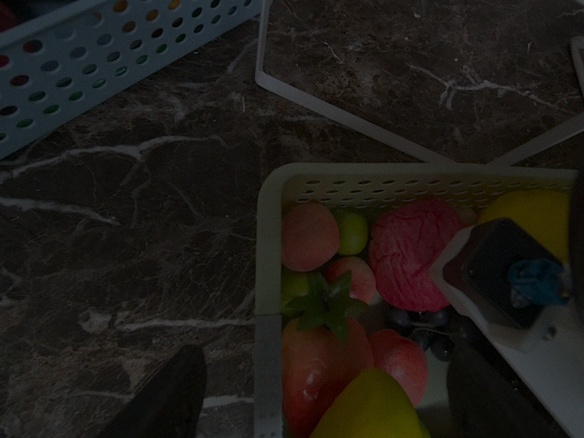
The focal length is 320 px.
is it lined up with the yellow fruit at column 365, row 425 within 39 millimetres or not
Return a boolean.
false
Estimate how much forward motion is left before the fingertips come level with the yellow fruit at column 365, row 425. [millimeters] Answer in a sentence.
The fingertips would draw level with the yellow fruit at column 365, row 425 after a forward move of 14 millimetres.
